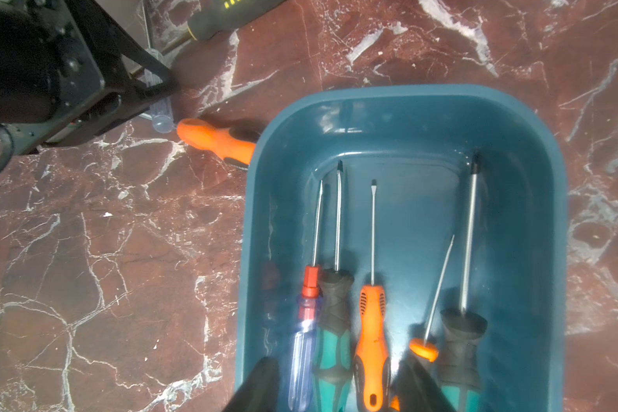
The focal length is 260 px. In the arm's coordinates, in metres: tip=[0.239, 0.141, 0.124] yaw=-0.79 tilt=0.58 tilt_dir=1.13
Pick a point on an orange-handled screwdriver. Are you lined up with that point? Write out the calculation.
Orange-handled screwdriver: at (372, 352)
Spot straight below the gripper: (367, 306)
Offset right in the image: about 0.004 m
Offset up in the image: about -0.029 m
Image right, in the arm's axes = (cos(yaw), sin(yaw)) = (cos(-0.79), sin(-0.79)) = (0.704, -0.710)
Image up, in the arm's axes = (-sin(yaw), cos(yaw)) = (0.710, 0.704)
Move = offset right * image right + offset up * image up = 0.004 * (0.704, -0.710) + (-0.029) * (0.710, 0.704) = (-0.018, -0.023) m
Target = tip + move = (0.239, 0.141) + (-0.018, -0.023) = (0.221, 0.118) m
Length of the move = sqrt((-0.018)^2 + (-0.023)^2) = 0.029 m
Lined up (within 0.02 m)? 0.029 >= 0.02, so no
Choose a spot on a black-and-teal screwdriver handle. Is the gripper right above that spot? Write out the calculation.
Black-and-teal screwdriver handle: at (464, 328)
Spot straight below the gripper: (367, 306)
Offset right in the image: about 0.062 m
Offset up in the image: about -0.007 m
Image right, in the arm's axes = (cos(yaw), sin(yaw)) = (cos(-0.79), sin(-0.79)) = (0.704, -0.710)
Image up, in the arm's axes = (-sin(yaw), cos(yaw)) = (0.710, 0.704)
Move = offset right * image right + offset up * image up = 0.062 * (0.704, -0.710) + (-0.007) * (0.710, 0.704) = (0.039, -0.049) m
Target = tip + move = (0.239, 0.141) + (0.039, -0.049) = (0.278, 0.092) m
Length of the move = sqrt(0.039^2 + (-0.049)^2) = 0.063 m
Lined up (within 0.02 m)? 0.063 >= 0.02, so no
